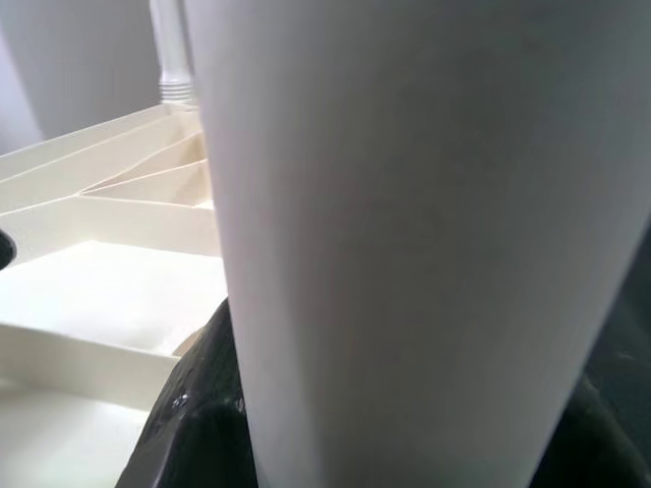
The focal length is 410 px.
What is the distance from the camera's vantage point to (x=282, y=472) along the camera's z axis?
0.209 feet

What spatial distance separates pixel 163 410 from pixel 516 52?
65mm

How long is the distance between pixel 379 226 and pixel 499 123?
18 mm

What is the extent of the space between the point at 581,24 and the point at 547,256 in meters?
0.03

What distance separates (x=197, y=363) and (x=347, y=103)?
45 millimetres

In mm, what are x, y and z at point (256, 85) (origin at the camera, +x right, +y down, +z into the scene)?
(-8, -19, 51)

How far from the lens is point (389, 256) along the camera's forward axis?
54 mm

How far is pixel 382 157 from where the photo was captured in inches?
1.94

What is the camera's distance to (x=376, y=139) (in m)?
0.05

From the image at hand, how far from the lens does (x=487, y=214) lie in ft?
0.16

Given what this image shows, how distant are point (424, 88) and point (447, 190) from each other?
0.01 m

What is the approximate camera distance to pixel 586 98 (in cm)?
4.4

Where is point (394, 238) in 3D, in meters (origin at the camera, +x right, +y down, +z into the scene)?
(0.009, 0.000, 0.053)

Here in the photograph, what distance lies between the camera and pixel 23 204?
0.28 metres

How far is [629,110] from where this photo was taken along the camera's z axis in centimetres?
4.5

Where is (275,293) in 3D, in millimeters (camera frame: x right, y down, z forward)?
(-7, 8, 60)

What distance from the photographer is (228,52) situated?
2.02 inches
